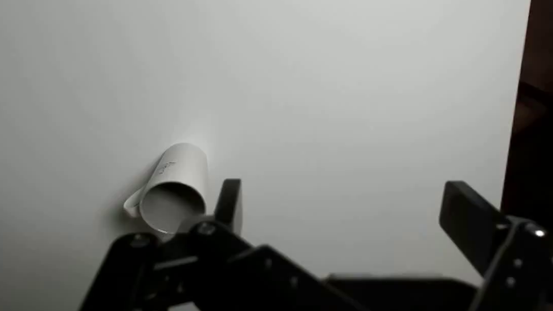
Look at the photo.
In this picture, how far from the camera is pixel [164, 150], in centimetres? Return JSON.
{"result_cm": 58.0}
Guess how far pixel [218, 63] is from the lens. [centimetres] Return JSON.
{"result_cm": 52.8}
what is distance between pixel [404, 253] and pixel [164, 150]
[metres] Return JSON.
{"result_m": 0.504}
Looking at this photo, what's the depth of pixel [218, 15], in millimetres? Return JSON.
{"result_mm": 497}
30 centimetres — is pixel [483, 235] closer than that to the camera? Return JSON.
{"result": true}
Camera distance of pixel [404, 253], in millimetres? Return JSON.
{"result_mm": 751}
